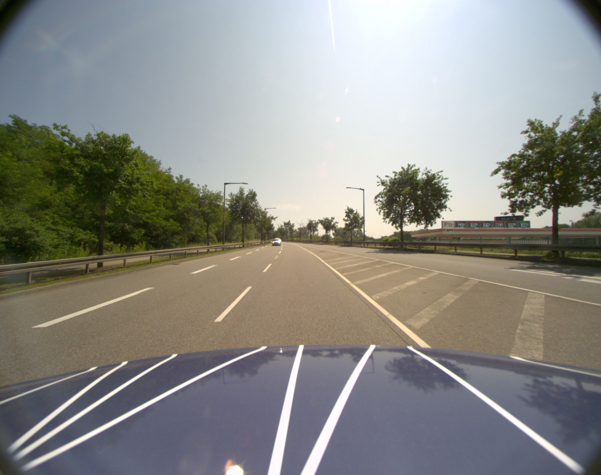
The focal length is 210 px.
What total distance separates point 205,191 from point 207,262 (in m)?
9.55

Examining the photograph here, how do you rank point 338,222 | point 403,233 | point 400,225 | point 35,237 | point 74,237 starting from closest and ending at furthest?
point 35,237, point 74,237, point 403,233, point 400,225, point 338,222

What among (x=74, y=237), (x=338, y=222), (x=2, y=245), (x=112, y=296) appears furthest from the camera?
(x=338, y=222)

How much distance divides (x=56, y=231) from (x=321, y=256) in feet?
64.7

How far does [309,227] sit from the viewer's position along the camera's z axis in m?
60.2

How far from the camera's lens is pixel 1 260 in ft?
35.9

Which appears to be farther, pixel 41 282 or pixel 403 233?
pixel 403 233

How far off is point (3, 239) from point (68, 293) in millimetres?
8092

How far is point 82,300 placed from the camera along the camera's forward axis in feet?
20.6

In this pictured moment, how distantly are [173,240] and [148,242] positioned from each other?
2171mm

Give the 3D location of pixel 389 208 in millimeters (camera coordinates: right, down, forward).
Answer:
(9078, -3230, 21784)

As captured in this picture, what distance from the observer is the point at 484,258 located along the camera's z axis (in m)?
13.3

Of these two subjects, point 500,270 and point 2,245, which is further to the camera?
point 2,245

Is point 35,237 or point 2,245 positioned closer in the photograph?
point 2,245

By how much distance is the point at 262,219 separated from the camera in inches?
1727

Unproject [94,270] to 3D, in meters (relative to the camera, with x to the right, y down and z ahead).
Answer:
(-10.72, 1.57, 10.92)

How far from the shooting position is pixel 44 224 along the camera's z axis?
15.1 m

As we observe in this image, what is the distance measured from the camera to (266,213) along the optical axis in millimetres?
46295

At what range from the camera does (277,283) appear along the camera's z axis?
7953 millimetres

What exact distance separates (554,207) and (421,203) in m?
10.2

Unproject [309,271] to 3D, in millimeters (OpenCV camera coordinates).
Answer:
(409, 1566, 10419)

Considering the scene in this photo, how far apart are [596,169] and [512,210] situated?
3507 mm

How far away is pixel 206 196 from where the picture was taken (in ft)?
69.5
